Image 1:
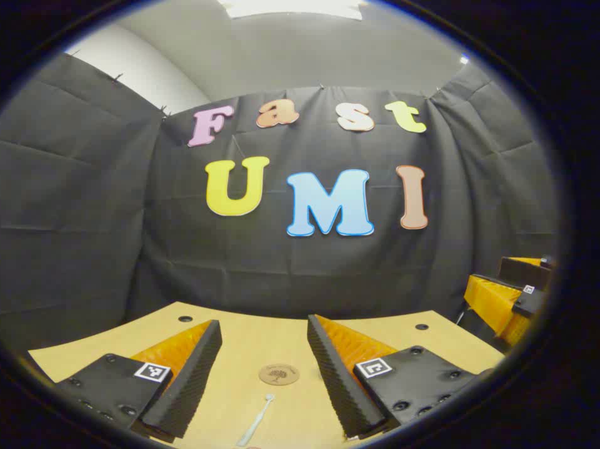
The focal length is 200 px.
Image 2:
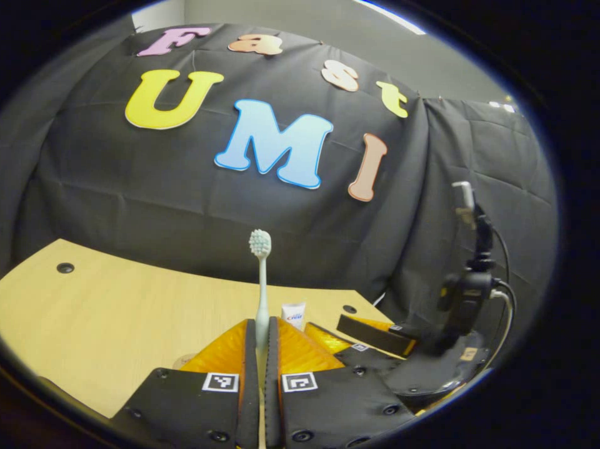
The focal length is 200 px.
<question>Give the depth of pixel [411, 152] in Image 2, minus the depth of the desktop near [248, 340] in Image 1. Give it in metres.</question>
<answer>0.434</answer>
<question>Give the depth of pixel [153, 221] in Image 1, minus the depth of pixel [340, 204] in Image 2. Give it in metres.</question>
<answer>0.166</answer>
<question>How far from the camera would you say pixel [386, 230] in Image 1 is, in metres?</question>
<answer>0.969</answer>
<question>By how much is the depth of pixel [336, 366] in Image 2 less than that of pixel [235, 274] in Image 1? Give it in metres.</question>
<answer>0.929</answer>
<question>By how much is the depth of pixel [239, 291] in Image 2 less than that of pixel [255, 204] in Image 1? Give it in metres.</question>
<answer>0.441</answer>
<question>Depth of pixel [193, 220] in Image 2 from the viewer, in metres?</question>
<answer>0.659</answer>
